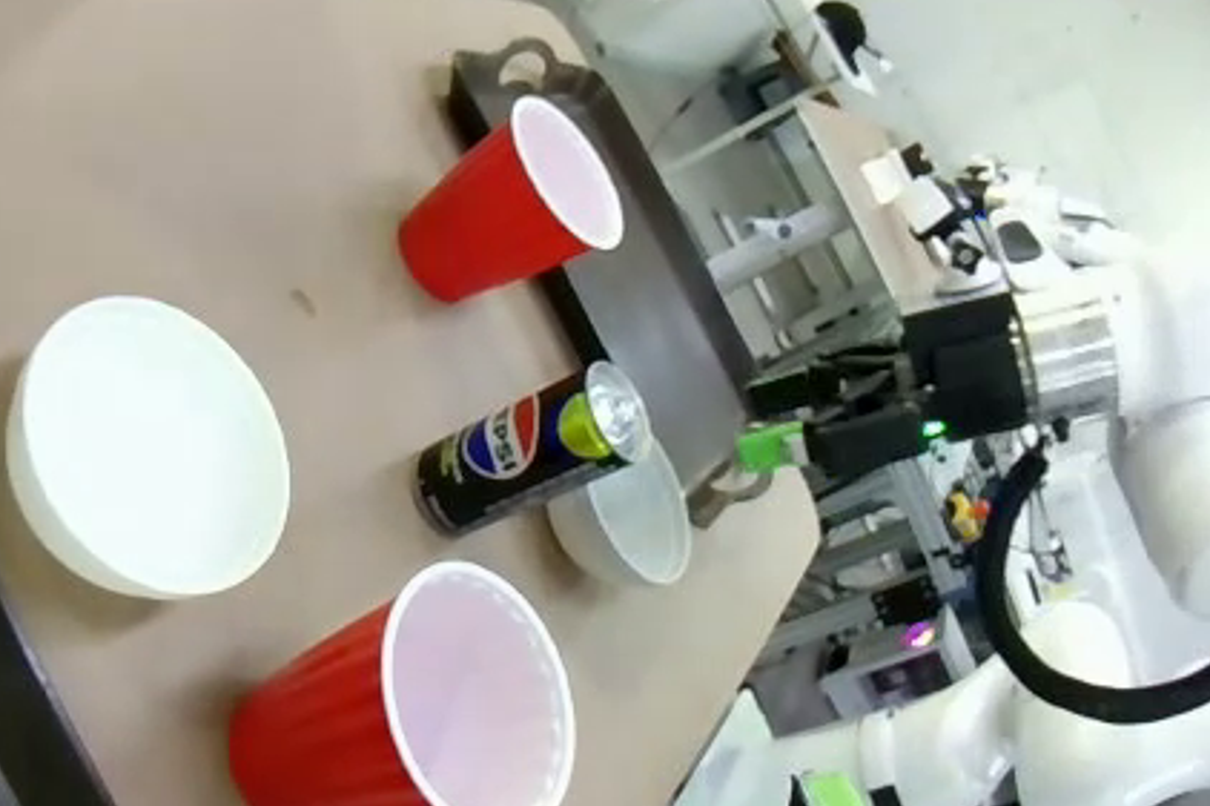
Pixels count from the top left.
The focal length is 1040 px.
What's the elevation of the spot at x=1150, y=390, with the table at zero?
Its height is 33.9 centimeters.

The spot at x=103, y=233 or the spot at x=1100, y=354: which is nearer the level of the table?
The spot at x=103, y=233 is lower.

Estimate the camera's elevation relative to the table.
It's 33.2 centimeters up.

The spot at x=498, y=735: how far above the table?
Its height is 8.1 centimeters.

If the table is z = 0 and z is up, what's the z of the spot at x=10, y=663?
It's 2.6 centimeters up.

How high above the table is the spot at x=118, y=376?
Its height is 5.0 centimeters.

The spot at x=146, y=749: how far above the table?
It's 0.0 centimeters up.

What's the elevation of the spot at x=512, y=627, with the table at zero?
Its height is 10.1 centimeters.

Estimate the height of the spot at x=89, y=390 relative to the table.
It's 5.0 centimeters up.

